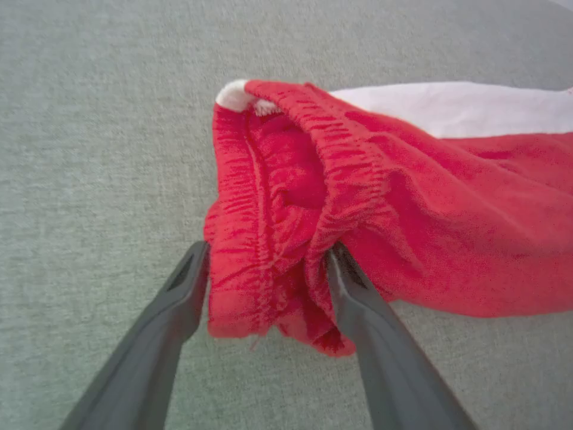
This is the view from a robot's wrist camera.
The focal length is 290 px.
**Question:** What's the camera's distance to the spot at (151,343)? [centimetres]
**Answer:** ~6.6 centimeters

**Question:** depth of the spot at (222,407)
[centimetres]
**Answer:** ~11.2 centimeters

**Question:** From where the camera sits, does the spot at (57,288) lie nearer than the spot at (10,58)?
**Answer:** Yep

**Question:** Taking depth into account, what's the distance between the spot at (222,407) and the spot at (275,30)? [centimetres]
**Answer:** ~20.4 centimeters

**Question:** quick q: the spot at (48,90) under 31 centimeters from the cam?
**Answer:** Yep

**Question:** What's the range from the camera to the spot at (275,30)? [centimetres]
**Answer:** ~18.4 centimeters

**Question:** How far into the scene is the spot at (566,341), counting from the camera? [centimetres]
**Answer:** ~15.9 centimeters

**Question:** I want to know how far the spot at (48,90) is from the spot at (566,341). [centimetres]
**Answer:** ~29.3 centimeters

